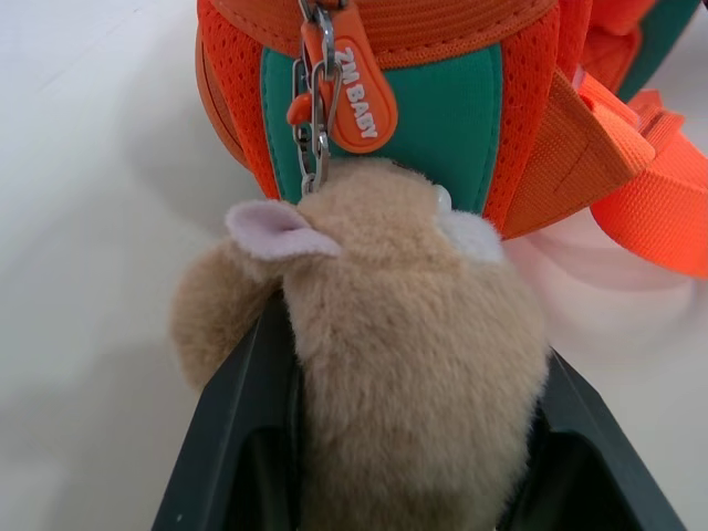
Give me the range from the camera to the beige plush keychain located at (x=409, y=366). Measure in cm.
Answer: About 6.2 cm from the camera.
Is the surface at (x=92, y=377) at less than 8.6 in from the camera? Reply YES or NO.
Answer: YES
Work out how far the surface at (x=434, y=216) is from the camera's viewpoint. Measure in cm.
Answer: Depth: 7.6 cm.
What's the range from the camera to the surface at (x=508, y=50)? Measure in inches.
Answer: I'd say 3.2 in.
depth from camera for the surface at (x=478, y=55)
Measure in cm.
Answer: It's 8.1 cm away.
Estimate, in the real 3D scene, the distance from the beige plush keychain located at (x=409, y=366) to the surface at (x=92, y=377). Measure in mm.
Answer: approx 93 mm
